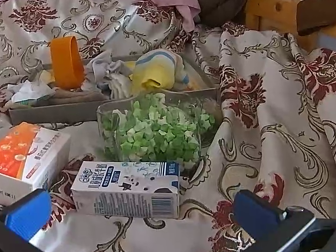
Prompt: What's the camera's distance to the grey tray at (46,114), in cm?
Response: 44.5 cm.

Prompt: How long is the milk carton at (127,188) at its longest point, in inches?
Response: 4.4 in.

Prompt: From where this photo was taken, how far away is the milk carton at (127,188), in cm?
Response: 28.3 cm.

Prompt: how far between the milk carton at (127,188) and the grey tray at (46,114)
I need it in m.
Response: 0.228 m.

